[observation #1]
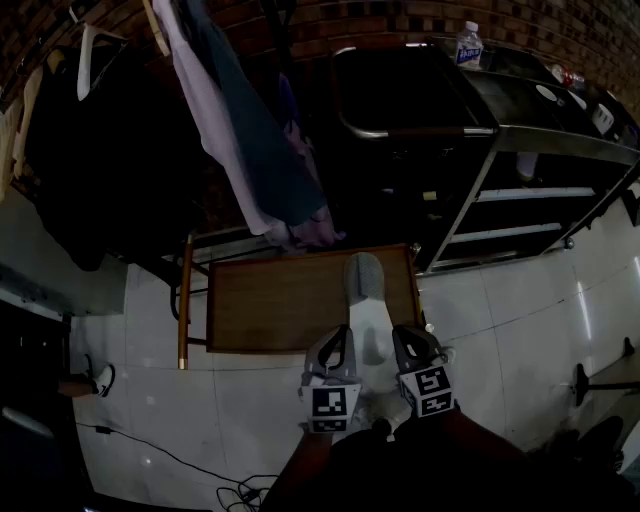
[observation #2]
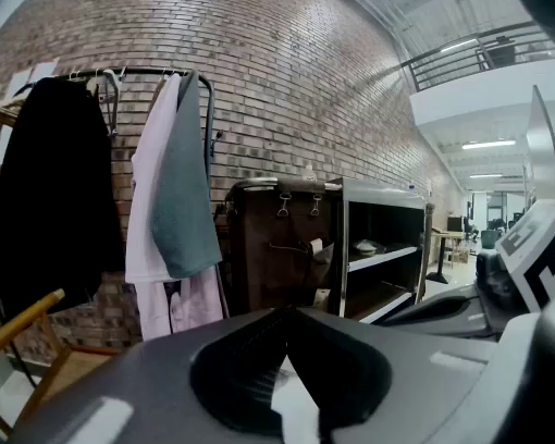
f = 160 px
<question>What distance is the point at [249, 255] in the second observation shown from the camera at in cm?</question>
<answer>45</answer>
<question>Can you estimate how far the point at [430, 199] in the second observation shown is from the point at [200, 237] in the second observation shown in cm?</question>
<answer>353</answer>
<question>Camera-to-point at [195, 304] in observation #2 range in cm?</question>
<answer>40</answer>
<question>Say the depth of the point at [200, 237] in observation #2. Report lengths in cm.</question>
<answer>33</answer>
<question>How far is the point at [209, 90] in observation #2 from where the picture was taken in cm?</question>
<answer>53</answer>
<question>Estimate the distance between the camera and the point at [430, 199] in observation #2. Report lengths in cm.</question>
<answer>228</answer>
